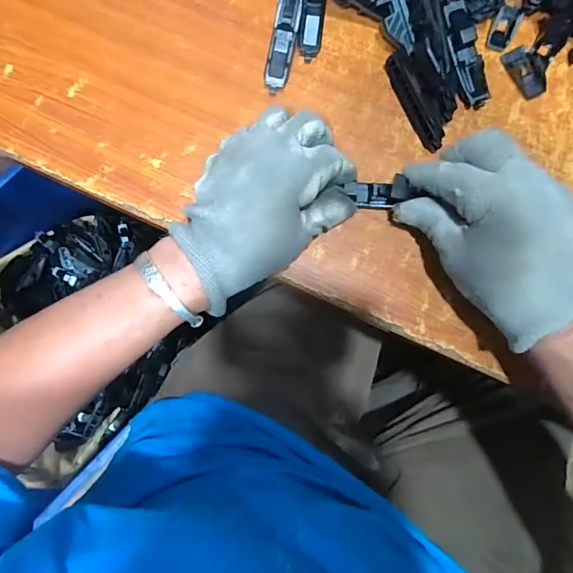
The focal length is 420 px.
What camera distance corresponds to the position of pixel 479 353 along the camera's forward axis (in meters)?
0.32

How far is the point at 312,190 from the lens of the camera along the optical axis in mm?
260

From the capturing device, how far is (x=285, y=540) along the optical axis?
281 mm

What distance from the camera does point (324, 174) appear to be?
0.26 metres

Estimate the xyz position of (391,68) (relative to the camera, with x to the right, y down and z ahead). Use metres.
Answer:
(0.082, -0.172, 0.322)

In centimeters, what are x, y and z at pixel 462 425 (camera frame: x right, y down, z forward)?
(18.8, 14.7, 48.3)

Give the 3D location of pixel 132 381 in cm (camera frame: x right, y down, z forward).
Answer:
(-26.0, 15.8, 70.9)

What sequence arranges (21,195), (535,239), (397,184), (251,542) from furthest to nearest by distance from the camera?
1. (21,195)
2. (397,184)
3. (251,542)
4. (535,239)

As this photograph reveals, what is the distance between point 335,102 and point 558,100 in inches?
6.92

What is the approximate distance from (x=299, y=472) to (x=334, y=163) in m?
0.25

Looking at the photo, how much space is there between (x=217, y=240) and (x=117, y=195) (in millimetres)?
111

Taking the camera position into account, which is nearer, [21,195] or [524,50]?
[524,50]

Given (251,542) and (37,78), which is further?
(37,78)

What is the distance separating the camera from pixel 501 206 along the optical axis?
0.24 metres

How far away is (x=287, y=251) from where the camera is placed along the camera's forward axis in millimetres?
274

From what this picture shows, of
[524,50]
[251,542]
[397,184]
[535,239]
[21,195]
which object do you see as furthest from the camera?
[21,195]

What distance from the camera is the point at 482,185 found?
9.88 inches

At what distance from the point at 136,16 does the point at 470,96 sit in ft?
0.91

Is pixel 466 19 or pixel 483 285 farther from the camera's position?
pixel 466 19

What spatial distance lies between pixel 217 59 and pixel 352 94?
11.4 cm

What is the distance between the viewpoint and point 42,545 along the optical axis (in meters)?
0.20

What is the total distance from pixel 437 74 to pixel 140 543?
1.163 ft

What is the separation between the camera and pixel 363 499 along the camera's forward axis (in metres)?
0.38
